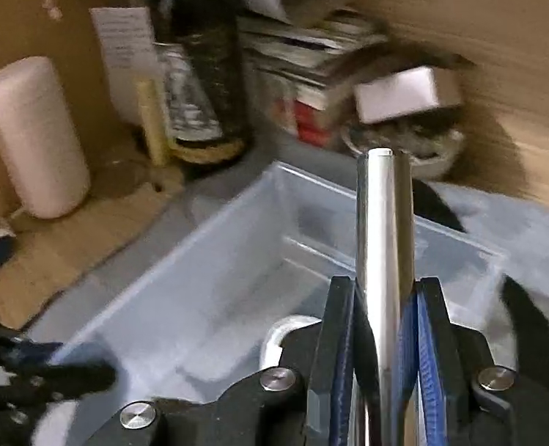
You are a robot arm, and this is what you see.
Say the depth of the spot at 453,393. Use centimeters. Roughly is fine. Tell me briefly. 7cm or so.
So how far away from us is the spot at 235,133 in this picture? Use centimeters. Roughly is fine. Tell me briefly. I'd estimate 38cm.
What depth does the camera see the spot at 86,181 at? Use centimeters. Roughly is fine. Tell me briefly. Depth: 45cm.
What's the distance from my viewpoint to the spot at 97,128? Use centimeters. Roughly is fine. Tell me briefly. Roughly 50cm.
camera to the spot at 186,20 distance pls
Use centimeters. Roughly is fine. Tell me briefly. Close to 31cm.
